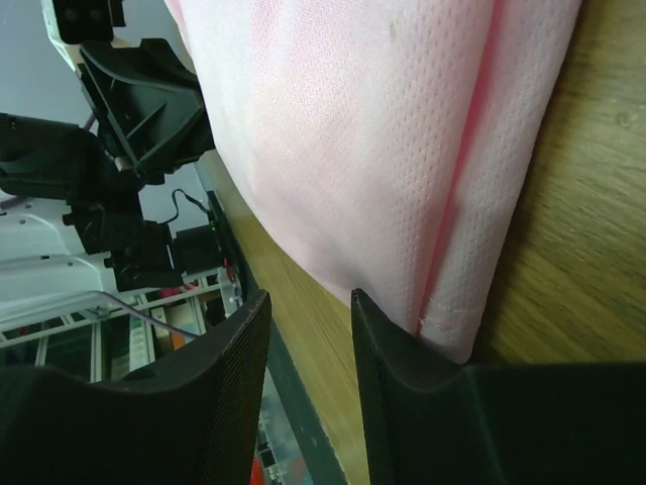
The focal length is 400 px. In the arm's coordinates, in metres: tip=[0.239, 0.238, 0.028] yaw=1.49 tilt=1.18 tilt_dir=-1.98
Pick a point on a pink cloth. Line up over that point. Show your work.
Pink cloth: at (375, 123)
Where the gripper would land: (338, 288)
Offset right in the image ≈ 0.030 m
Offset up in the image ≈ 0.072 m
Image right, in the arm's axes = (cos(yaw), sin(yaw)) = (cos(1.49), sin(1.49)) = (0.081, 0.997)
Image up, in the arm's axes = (-sin(yaw), cos(yaw)) = (-0.997, 0.081)
Move = offset right × image right + offset up × image up = 0.030 × (0.081, 0.997) + 0.072 × (-0.997, 0.081) = (-0.069, 0.036) m
New position = tip + move = (0.239, 0.238) + (-0.069, 0.036) = (0.170, 0.274) m
Distance to move = √((-0.069)² + 0.036²) = 0.078 m
Lined up to begin with (within 0.02 m)? 0.078 ≥ 0.02, so no
